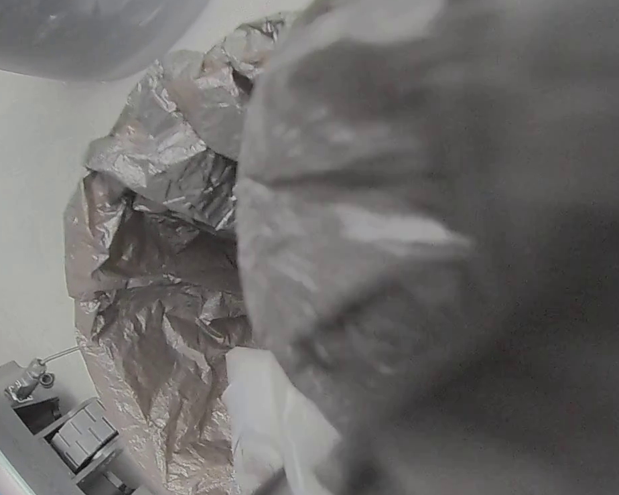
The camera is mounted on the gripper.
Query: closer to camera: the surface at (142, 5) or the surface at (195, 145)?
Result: surface at (195, 145)
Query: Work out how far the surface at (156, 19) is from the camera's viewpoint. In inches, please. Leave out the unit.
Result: 12.2
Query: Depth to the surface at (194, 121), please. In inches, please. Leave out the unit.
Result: 4.1
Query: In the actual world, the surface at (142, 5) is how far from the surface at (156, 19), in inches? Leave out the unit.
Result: 1.1
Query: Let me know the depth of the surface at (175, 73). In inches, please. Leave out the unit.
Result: 4.1
